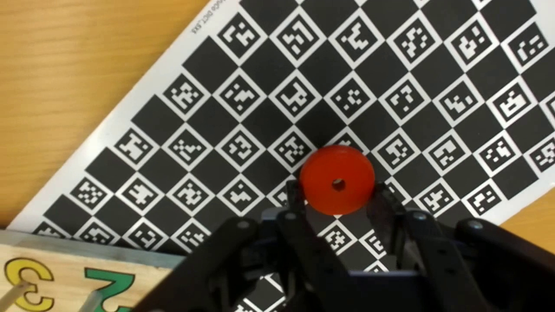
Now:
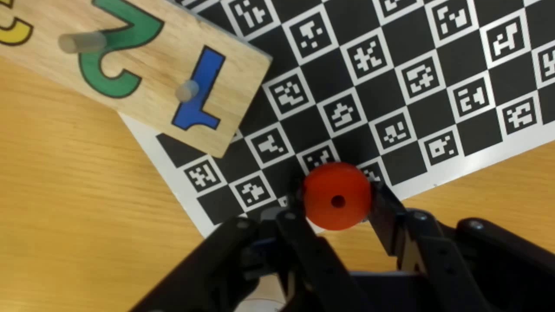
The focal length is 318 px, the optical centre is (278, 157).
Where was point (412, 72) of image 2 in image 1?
[327, 238]
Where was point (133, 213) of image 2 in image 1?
out of view
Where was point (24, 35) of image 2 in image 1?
[49, 306]
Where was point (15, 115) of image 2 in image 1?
out of view
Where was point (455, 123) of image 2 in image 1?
[378, 259]
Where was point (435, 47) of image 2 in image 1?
[337, 219]
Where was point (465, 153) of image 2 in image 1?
hidden
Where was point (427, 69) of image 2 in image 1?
[338, 233]
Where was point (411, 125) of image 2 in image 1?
hidden
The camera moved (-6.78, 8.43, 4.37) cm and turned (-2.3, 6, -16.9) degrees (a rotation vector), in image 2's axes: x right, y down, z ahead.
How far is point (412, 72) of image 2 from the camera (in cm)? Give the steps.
In image 1: (327, 238)
Lens distortion: small
Without the rotation = (327, 238) rotated by (2.3, -6, 16.9) degrees = (270, 230)
Disparity in y = 230 - 72 = 158 px
Pixels from centre = 230 - 157 = 73 px
Depth = (focal length * move down - pixels from centre * move ahead) / disparity = (318 * 8.43 - 73 * 4.37) / 158 = (2680.74 - 319.01) / 158 = 2361.73 / 158 = 14.9 cm
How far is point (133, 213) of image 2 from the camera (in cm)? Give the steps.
In image 1: out of view, so can't triangulate
Depth: about 19.6 cm
